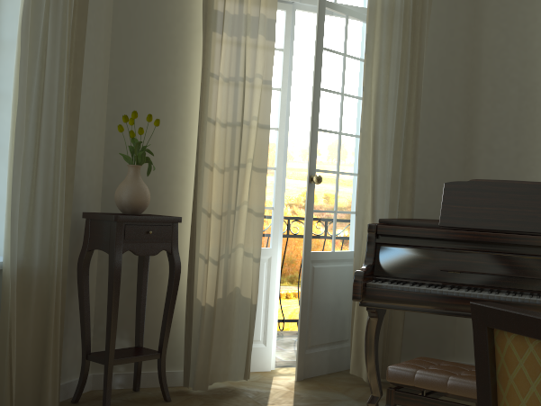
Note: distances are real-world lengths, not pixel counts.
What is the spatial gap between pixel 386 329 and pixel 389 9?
228cm

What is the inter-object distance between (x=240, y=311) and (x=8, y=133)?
74.7 inches

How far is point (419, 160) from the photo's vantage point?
598 centimetres

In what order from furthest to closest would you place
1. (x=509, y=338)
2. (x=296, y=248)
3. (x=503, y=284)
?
1. (x=296, y=248)
2. (x=503, y=284)
3. (x=509, y=338)

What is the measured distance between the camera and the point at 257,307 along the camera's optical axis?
19.0 ft

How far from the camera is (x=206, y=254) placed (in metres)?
5.07

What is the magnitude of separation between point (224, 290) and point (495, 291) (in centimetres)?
179

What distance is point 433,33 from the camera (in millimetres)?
6000

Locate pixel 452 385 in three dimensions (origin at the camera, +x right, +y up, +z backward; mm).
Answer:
(759, -763, -3357)

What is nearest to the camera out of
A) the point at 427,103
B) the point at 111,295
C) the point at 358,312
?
the point at 111,295

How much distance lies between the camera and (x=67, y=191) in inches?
172

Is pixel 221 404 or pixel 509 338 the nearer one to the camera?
pixel 509 338

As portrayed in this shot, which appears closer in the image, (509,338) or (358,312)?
(509,338)

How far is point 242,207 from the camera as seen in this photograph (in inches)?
209

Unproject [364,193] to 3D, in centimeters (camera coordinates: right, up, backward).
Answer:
(65, 7, -559)

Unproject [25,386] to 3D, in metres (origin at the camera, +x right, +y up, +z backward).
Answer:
(-1.28, -0.96, -4.18)

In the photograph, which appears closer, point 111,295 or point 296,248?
point 111,295

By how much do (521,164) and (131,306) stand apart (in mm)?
3071

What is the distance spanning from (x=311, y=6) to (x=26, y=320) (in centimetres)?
317

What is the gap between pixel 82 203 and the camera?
4.80 meters

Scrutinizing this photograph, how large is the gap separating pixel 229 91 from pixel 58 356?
1966 millimetres

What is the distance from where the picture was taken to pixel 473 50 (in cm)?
615

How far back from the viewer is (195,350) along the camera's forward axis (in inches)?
201
